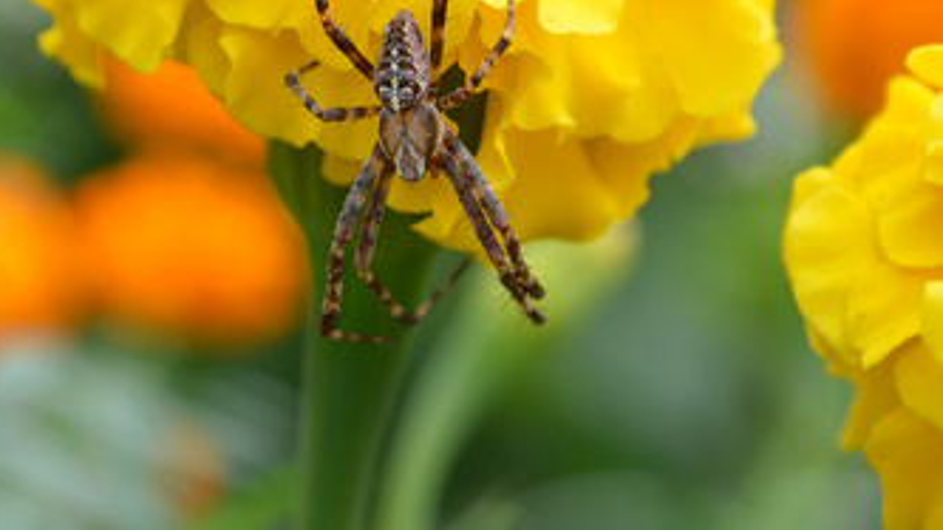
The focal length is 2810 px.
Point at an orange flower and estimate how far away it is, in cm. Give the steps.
Pixel: (191, 250)
Edges: (77, 205), (301, 293)
Size in pixels = sqrt((301 - 77)^2 + (293 - 205)^2) = 241 px
Actual size ≈ 4.5 cm
Depth = focal length * actual size / size in pixels = 2810 * 4.5 / 241 = 52.5 cm
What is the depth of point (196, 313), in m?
0.52
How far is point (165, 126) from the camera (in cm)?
56.1
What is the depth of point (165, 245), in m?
0.51
